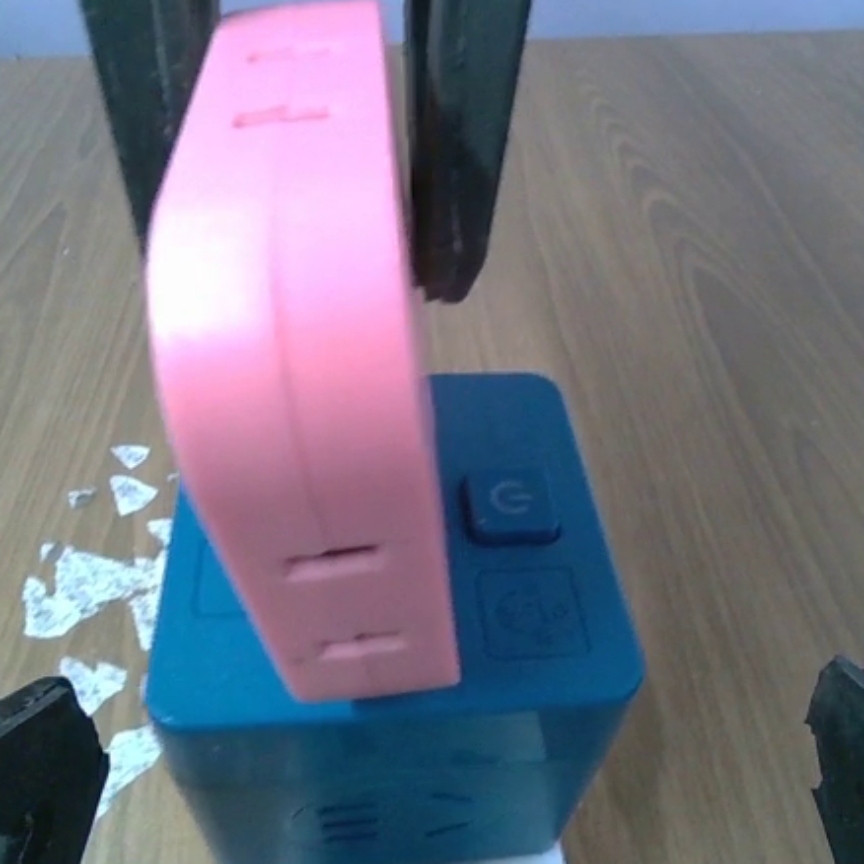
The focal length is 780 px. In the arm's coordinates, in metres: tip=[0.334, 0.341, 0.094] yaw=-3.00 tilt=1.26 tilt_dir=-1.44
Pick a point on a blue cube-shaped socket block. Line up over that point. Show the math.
Blue cube-shaped socket block: pixel (468, 772)
Spot straight below the gripper: (454, 720)
Offset right in the image ≈ 0.002 m
Offset up in the image ≈ -0.002 m
Image right, in the arm's axes = (cos(yaw), sin(yaw)) = (cos(-3.00), sin(-3.00)) = (-0.990, -0.141)
Image up, in the arm's axes = (-sin(yaw), cos(yaw)) = (0.141, -0.990)
Move = offset right * image right + offset up * image up = 0.002 * (-0.990, -0.141) + (-0.002) * (0.141, -0.990) = (-0.002, 0.002) m
New position = tip + move = (0.334, 0.341) + (-0.002, 0.002) = (0.332, 0.343) m
Distance to move = sqrt((-0.002)^2 + 0.002^2) = 0.003 m
Lined up to begin with (within 0.02 m)? 0.003 < 0.02, so yes
